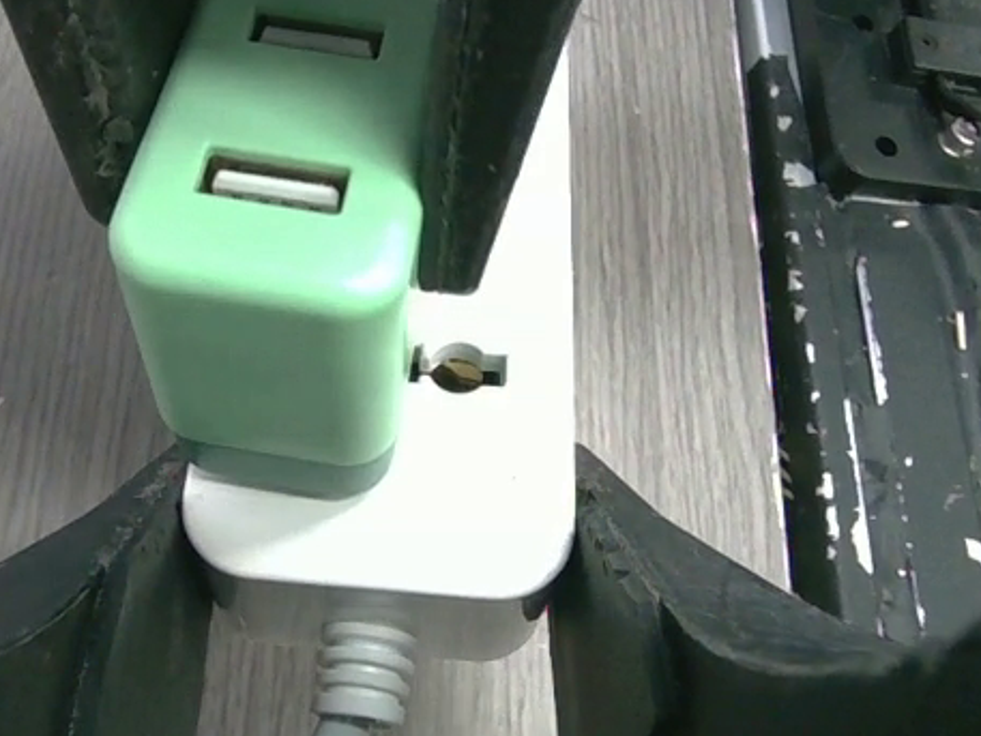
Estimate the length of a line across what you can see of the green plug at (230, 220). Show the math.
Real span ≈ 2.5 cm
Edges: (115, 212), (419, 235)
Apparent span = √((419 − 115)² + (235 − 212)²) = 305 px
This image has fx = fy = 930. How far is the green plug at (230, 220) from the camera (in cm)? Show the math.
Distance from the camera = focal length × real span ÷ apparent span = 930 × 2.5 ÷ 305 = 7.6 cm
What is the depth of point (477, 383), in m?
0.120
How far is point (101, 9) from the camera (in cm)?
7.2
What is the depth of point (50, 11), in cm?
7.0
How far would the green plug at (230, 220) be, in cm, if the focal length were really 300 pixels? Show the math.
Distance from the camera = focal length × real span ÷ apparent span = 300 × 2.5 ÷ 305 = 2.5 cm
